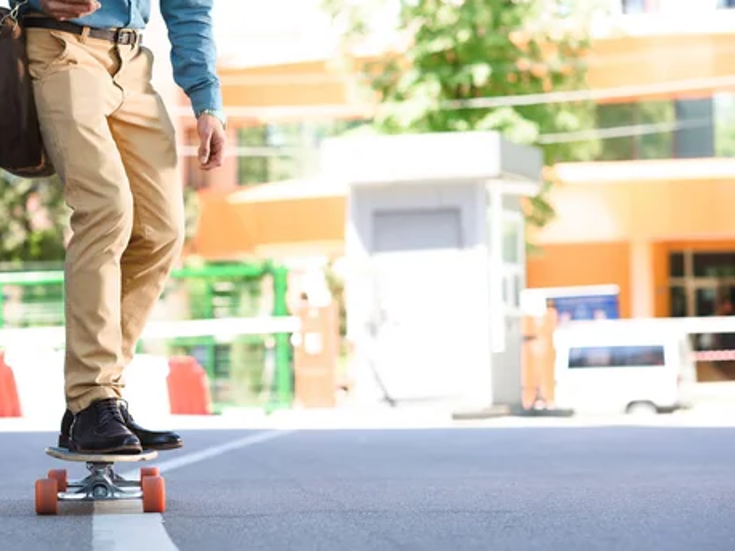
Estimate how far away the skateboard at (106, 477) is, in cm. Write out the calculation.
Edge pixels: (35, 482), (164, 481)
Actual size: about 32.6 cm
Size in the image = sqrt((164 - 35)^2 + (482 - 481)^2) = 129 px
Focal length: about 1970 px
Depth = focal length * actual size / size in the image = 1970 * 32.6 / 129 = 497.8 cm
